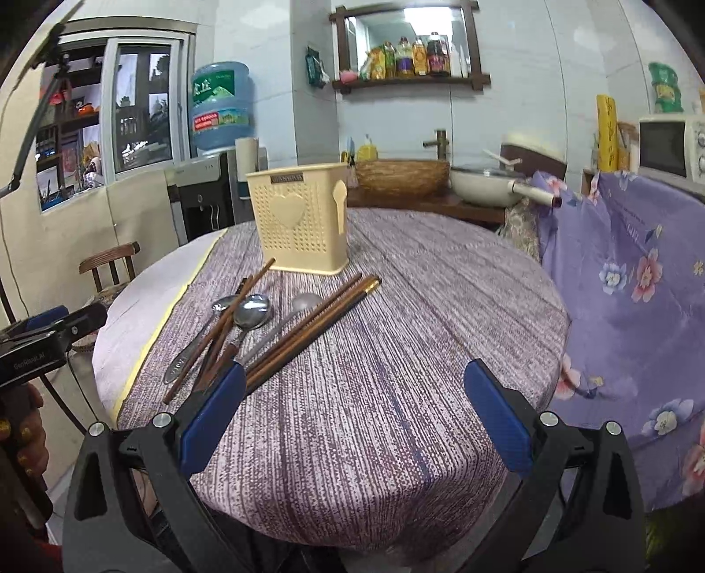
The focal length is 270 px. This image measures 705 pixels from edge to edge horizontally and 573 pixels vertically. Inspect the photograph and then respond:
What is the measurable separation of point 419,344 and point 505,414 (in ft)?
0.557

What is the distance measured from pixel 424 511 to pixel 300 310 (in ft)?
0.786

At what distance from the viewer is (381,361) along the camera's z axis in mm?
226

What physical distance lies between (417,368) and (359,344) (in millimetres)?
60

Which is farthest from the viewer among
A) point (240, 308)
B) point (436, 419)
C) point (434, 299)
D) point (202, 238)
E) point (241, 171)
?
point (241, 171)

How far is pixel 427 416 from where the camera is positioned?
0.170 metres

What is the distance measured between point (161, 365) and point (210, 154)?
35.40 inches

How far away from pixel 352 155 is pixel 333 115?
24.5cm

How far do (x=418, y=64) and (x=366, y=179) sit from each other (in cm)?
65.3

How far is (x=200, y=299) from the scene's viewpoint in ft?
1.111

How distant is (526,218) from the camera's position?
0.721 m

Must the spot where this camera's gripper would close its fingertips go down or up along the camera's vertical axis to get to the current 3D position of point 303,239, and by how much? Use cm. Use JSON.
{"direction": "up", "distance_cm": 10.1}

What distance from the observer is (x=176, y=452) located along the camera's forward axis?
0.180 feet

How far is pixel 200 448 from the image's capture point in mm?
64

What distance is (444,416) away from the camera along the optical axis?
168 mm

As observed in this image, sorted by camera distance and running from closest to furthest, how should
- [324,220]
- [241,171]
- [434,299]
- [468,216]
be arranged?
[434,299] → [324,220] → [468,216] → [241,171]

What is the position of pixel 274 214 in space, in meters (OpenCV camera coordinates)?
(-0.112, -0.100, 0.367)

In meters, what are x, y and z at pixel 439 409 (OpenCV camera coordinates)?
(0.063, 0.090, 0.174)

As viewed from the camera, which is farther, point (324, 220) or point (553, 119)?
point (553, 119)

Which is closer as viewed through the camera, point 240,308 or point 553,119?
point 240,308

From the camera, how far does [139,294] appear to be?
359mm

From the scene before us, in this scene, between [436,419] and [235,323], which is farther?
[235,323]

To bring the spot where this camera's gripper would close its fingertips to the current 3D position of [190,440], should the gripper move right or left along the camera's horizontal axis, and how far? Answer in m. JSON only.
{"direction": "left", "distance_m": 0.049}

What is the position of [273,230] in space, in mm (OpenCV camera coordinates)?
(-118, -80, 385)

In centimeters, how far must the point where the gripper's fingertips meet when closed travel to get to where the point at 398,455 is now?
7.7

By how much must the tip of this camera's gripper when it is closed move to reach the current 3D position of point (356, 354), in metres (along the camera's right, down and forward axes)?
(0.002, 0.026, 0.107)

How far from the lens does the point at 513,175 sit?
71.8cm
